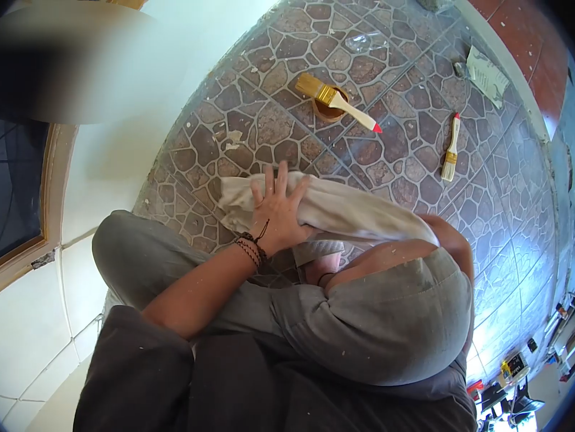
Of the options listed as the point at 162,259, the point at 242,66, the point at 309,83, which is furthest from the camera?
the point at 242,66

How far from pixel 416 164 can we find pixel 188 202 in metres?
0.549

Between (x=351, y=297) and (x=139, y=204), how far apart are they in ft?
2.052

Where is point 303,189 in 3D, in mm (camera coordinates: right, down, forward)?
(28, -47, 385)

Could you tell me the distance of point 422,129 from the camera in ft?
1.269

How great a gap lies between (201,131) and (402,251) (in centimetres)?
47.6

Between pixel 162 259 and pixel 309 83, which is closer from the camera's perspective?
pixel 162 259

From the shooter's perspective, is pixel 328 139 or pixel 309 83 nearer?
pixel 309 83

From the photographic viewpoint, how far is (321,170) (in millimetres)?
454

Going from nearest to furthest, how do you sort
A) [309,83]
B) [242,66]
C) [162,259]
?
[162,259] → [309,83] → [242,66]

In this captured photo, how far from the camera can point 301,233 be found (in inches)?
14.76

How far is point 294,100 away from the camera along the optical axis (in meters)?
0.415

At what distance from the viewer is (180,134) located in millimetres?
468

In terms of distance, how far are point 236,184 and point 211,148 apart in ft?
0.360

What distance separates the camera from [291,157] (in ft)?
1.504

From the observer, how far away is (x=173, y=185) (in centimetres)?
51.1

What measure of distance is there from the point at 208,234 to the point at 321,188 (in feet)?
1.050

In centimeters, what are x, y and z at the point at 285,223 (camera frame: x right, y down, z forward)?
(-0.4, 1.2, 35.7)

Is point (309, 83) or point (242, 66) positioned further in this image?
point (242, 66)

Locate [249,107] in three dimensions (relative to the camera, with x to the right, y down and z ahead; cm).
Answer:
(-7.9, -23.4, 43.0)

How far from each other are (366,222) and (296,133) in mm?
233

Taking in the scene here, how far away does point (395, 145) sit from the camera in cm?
41.1

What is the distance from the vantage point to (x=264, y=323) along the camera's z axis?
11.81 inches
